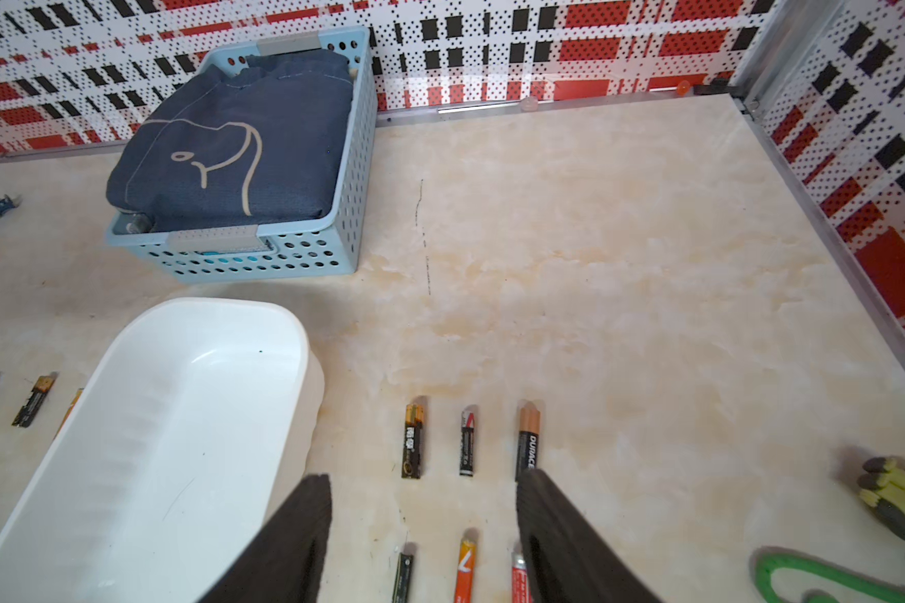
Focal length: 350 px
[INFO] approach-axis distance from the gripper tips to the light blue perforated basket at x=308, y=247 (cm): 23.3
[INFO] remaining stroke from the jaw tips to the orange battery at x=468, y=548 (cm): 7.3
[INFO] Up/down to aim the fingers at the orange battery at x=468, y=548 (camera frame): down
